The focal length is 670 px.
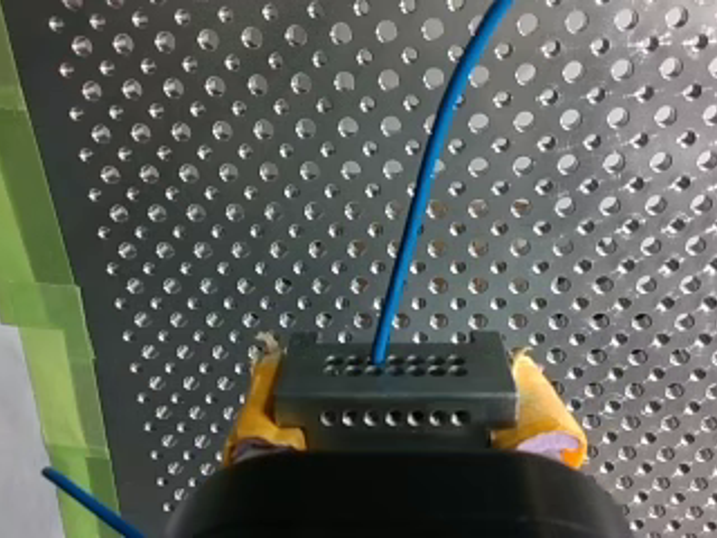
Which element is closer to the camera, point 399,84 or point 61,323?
point 399,84

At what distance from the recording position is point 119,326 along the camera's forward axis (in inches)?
14.71

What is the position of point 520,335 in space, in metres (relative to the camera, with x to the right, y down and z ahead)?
(0.083, 0.034, 0.342)

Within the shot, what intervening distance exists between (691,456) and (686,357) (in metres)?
0.061

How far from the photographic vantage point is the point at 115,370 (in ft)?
1.267

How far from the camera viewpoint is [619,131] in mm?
297

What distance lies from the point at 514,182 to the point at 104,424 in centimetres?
27.4

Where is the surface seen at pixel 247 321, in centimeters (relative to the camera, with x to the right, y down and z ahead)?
(-6.0, 2.8, 36.5)

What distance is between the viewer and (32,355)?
1.280 ft

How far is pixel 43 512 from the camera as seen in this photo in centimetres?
44.1

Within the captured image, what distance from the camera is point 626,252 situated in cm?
31.8

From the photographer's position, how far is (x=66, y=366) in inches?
15.35

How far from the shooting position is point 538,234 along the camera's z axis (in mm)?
320

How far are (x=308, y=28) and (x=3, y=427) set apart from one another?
303 mm

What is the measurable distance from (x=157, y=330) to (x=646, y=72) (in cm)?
27.3

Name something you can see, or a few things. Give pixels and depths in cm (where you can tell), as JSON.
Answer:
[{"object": "perforated bench", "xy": [691, 225], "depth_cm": 30.8}, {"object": "dark grey connector", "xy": [395, 393]}]

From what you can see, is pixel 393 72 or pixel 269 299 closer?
pixel 393 72

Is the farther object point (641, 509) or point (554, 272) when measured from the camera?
point (641, 509)
